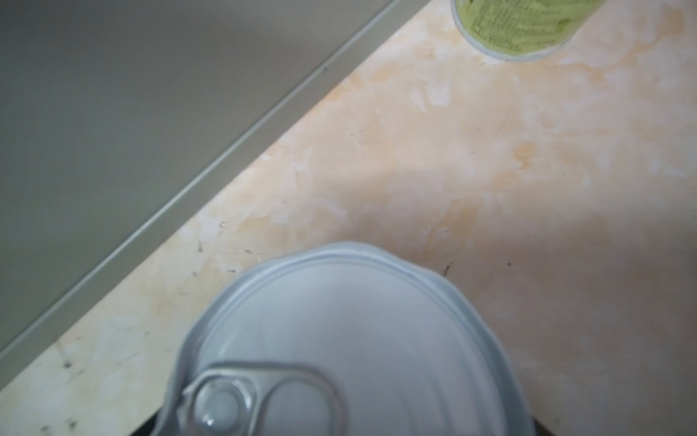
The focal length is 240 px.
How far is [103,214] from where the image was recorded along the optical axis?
103 millimetres

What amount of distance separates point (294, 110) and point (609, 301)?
0.18 metres

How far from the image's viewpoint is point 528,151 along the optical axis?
0.437ft

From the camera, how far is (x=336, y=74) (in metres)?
0.14

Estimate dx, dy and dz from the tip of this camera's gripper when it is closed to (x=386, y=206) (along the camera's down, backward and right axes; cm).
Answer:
(-5.0, -4.1, 2.7)

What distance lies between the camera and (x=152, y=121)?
8.9 centimetres

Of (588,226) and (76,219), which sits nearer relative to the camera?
(76,219)

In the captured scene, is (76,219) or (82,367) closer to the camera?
(76,219)

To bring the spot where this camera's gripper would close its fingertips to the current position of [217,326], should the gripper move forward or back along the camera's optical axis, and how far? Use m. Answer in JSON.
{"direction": "back", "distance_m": 0.029}

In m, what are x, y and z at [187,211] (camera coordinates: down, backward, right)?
(0.003, -0.139, -0.085)

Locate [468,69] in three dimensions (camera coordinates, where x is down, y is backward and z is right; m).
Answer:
(-0.076, -0.144, 0.077)

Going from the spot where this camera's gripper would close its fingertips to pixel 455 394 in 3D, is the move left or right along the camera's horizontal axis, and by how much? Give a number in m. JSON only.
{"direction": "right", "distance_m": 0.029}

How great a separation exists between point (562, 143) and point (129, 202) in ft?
0.72

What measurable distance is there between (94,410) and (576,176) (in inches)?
11.10

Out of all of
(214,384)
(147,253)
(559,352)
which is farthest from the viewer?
(147,253)

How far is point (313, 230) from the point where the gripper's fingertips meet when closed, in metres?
0.06

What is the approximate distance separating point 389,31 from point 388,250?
0.12 m

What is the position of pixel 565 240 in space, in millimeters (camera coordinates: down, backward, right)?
(16, -124, 116)

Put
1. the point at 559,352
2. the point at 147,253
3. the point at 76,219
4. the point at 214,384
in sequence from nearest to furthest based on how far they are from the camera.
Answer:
1. the point at 214,384
2. the point at 76,219
3. the point at 559,352
4. the point at 147,253

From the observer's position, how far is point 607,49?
0.454 feet

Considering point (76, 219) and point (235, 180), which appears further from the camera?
point (235, 180)

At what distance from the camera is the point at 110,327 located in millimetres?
137

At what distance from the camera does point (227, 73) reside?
96 millimetres

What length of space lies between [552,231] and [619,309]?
0.04 m

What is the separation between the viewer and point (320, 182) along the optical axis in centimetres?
14.1

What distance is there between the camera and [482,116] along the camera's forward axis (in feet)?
0.45

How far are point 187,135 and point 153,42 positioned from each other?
0.125 ft
